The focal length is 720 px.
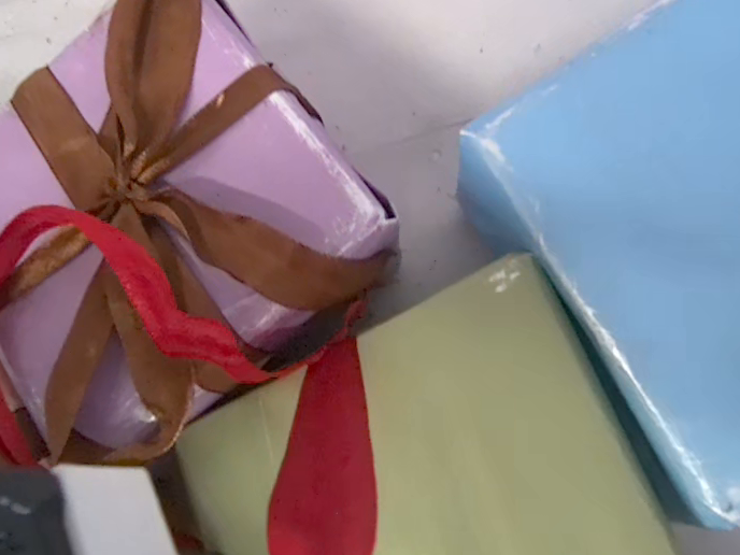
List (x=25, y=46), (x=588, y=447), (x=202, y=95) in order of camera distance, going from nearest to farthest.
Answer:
1. (x=588, y=447)
2. (x=202, y=95)
3. (x=25, y=46)

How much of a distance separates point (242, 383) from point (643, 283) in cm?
12.9

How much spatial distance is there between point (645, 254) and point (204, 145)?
14.6 centimetres

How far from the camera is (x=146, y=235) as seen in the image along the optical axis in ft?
0.782

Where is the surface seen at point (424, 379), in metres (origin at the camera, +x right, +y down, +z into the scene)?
(0.017, 0.029, 0.238)

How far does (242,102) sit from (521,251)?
4.20 inches

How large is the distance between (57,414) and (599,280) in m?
0.173

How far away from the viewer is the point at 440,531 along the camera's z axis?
22.7 cm

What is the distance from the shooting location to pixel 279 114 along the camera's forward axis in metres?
0.246

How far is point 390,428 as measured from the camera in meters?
0.236

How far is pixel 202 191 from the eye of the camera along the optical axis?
245mm

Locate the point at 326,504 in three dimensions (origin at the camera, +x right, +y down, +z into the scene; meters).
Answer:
(-0.014, 0.065, 0.233)

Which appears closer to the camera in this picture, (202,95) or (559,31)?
(202,95)

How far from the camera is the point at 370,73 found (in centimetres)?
32.9

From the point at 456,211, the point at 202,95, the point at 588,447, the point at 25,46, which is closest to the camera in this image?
the point at 588,447

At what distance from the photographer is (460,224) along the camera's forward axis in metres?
0.310

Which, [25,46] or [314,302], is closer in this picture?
[314,302]

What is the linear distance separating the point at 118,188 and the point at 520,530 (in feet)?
0.539

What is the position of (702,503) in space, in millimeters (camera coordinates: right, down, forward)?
(89, 55, 207)

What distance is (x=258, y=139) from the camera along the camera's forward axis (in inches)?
9.67

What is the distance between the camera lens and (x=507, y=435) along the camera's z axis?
0.758ft

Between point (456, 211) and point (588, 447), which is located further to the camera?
point (456, 211)

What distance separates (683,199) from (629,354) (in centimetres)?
4.6
